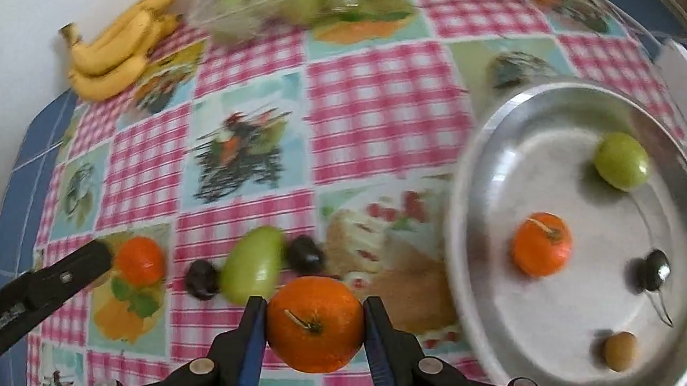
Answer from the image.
- If the camera pans left, will the metal tray at (528, 161) drift toward the middle of the frame?
Options: no | yes
- no
- If the camera may only move in a straight line, which of the orange at (314, 318) or the green mango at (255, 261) is the longer trip to bump?
Options: the green mango | the orange
- the green mango
- If something moved straight from the lens to each object at the same pace, which trip, to the orange at (314, 318) or the green mango, would be quicker?
Options: the orange | the green mango
- the orange
